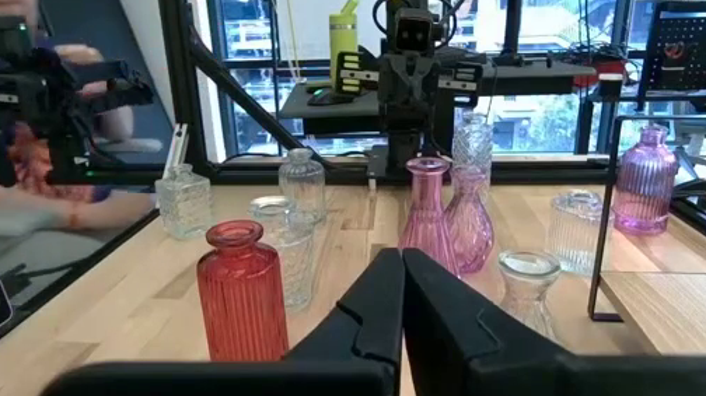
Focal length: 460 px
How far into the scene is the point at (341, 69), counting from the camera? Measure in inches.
22.5
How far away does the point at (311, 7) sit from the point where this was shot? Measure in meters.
3.042
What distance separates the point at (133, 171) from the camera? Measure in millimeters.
823
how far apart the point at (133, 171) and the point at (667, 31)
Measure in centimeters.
245.4
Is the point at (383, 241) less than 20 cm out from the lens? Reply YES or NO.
NO
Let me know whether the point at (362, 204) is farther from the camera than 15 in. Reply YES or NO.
YES
